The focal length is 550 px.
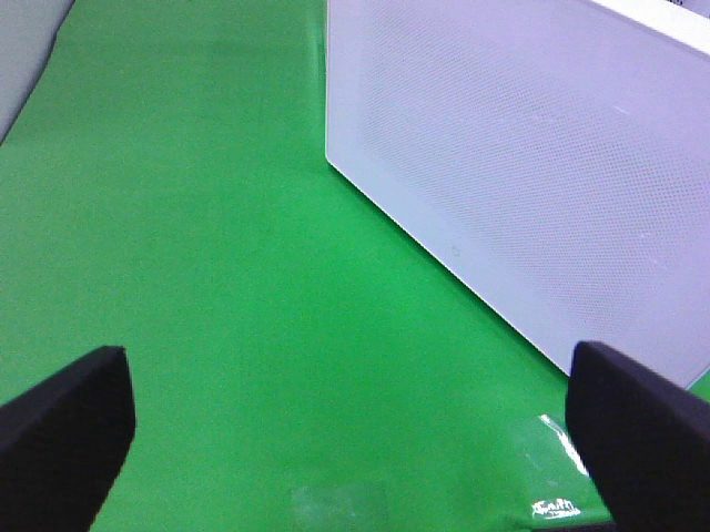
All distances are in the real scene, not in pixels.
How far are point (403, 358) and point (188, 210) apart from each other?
22.7cm

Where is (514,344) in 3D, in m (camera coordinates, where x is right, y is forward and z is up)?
(0.117, 0.398, -0.074)

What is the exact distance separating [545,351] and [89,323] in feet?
1.06

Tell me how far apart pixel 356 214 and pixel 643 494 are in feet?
1.28

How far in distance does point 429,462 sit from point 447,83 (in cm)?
23.2

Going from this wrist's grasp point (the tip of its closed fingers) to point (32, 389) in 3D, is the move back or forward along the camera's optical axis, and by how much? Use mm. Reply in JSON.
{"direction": "back", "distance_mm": 25}

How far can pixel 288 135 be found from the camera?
0.54 meters

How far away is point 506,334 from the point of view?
1.320 feet

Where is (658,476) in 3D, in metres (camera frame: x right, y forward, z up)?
(0.050, 0.091, -0.039)

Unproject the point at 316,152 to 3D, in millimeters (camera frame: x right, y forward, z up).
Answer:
(-35, 529, 87)

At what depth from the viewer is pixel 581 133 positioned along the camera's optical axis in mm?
270

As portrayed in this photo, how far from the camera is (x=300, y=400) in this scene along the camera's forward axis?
1.197ft

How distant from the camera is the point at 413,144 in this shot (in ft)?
1.26

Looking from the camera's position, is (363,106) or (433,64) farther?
(363,106)

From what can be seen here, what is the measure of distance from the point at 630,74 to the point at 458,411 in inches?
9.00

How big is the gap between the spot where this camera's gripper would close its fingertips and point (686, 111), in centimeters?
19.1

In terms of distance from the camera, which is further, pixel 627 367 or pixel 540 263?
pixel 540 263

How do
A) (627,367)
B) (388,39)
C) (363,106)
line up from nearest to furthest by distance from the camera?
(627,367), (388,39), (363,106)

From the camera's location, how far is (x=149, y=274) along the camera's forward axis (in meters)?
0.43

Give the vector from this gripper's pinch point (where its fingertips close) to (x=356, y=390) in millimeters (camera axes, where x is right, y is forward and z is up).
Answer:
(3, 249, -69)

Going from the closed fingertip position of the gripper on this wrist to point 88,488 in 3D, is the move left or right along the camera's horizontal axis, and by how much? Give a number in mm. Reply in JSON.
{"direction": "left", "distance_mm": 49}

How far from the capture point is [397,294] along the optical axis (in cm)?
42.3

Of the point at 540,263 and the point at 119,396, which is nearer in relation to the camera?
the point at 119,396

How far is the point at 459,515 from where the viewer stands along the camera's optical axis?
32.2cm

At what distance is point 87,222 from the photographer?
46.2 cm

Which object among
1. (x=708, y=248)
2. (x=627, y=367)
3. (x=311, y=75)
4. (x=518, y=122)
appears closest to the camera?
(x=627, y=367)
